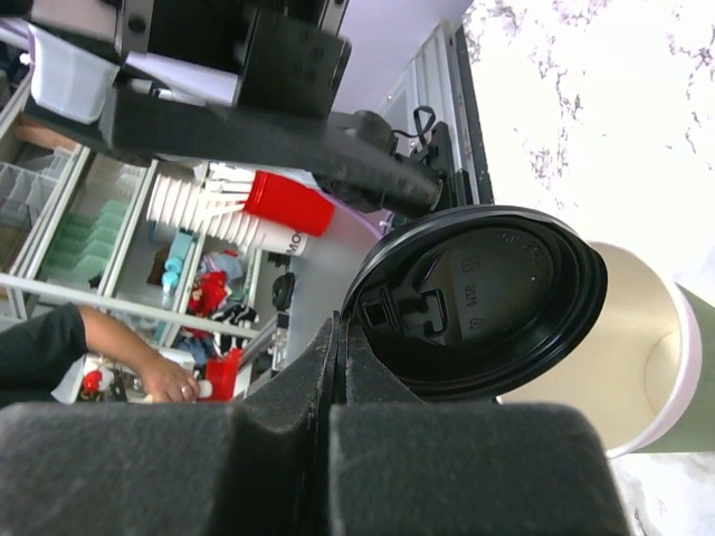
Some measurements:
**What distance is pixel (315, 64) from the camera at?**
The camera is 194 mm from pixel (315, 64).

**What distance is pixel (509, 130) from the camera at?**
The camera is 423 mm from pixel (509, 130).

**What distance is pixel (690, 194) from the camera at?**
The camera is 256 mm from pixel (690, 194).

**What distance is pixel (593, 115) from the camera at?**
The camera is 336 mm from pixel (593, 115).

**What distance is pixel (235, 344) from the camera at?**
The camera is 2052 mm from pixel (235, 344).

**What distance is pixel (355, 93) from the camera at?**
The camera is 730 mm from pixel (355, 93).

